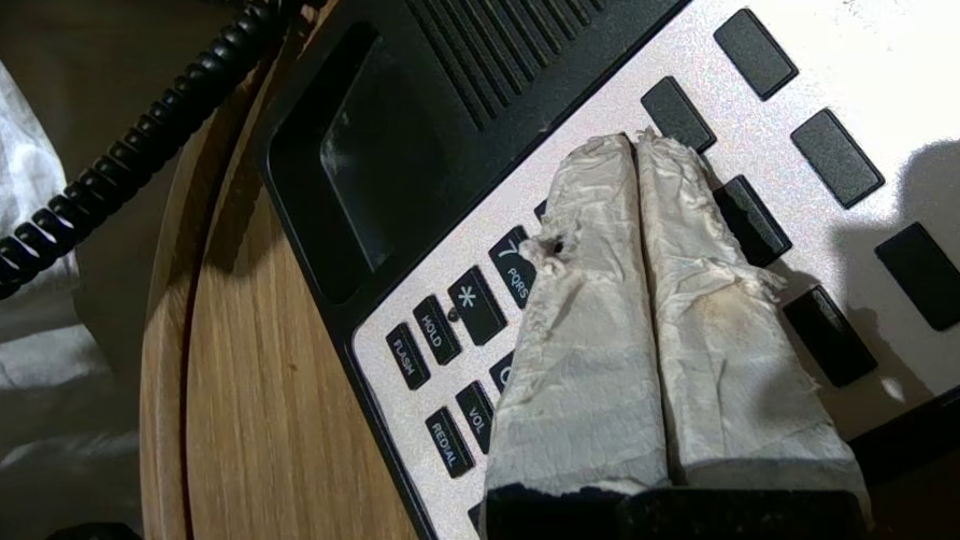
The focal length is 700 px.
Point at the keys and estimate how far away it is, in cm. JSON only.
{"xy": [677, 114], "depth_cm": 12.3}
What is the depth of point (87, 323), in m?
0.43
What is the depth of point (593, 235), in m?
0.10
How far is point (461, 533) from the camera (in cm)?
15.4
